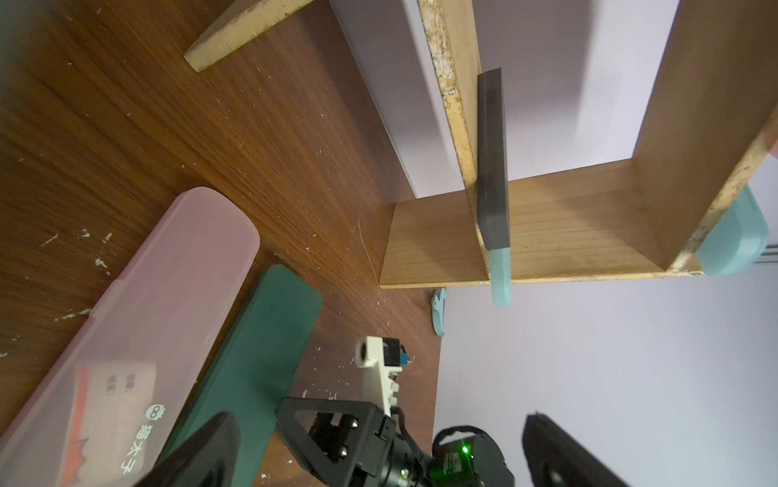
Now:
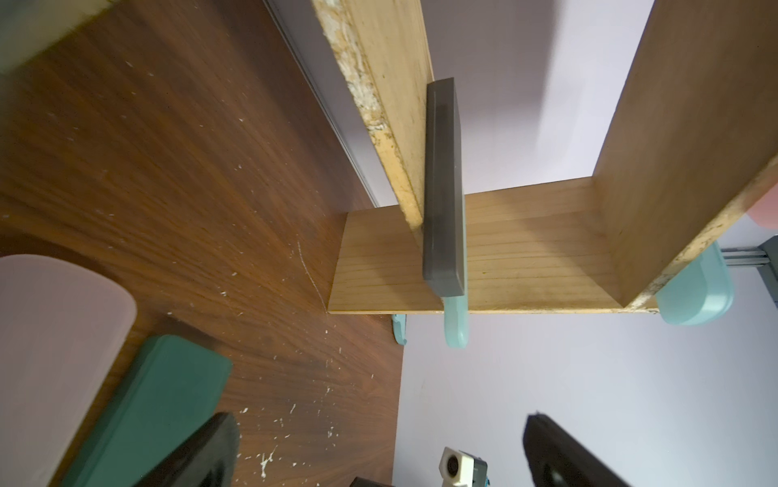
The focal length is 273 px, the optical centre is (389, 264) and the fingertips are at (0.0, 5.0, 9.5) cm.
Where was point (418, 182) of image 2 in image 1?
[474, 145]
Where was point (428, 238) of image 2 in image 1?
[481, 191]
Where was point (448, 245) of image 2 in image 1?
[499, 196]
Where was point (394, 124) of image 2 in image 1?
[461, 91]
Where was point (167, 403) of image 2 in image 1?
[276, 315]
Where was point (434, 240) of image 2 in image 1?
[487, 192]
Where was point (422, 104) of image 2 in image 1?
[475, 88]
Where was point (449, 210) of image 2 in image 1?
[499, 167]
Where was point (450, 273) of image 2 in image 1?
[501, 218]
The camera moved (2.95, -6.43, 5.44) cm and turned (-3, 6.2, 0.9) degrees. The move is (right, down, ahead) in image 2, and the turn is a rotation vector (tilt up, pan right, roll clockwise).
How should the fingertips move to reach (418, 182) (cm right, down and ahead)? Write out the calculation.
In image 1: (474, 145)
Lens distortion: small, but non-square pixels can throw off triangulation
Estimated depth ≈ 22.0 cm
Right of the camera ≈ 2.3 cm
Down from the camera ≈ -6.2 cm
From the fingertips = (right, down, depth) − fingertips = (2.3, -6.2, 22.0) − (0.0, 5.0, 9.5) = (2.3, -11.2, 12.5) cm
Is that point where the fingertips would close? no
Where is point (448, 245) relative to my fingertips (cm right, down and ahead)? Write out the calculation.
In image 1: (499, 196)
Lens distortion: small
With the camera's turn undone = (499, 196) rotated by (3, -6.2, -0.9) degrees = (466, 182)
Shift in y = 182 − 245 = -63 px
Pixels from centre = 182 − 264 = -82 px
Depth = (focal length × move down − pixels from centre × move ahead) / shift = (273 × (-6.43) − (-82) × 5.44) / (-63) = (-1755.39 − (-446.08)) / (-63) = -1309.31 / (-63) = 20.8 cm
Right of the camera = (x − centre x) × depth / focal length = (448 − 389) × 20.8 / 273 = 4.5 cm
Down from the camera = (y − centre y) × depth / focal length = (245 − 264) × 20.8 / 273 = -1.4 cm
From the fingertips = (right, down, depth) − fingertips = (4.5, -1.4, 20.8) − (0.0, 5.0, 9.5) = (4.5, -6.4, 11.3) cm
Is that point where the fingertips would close? no
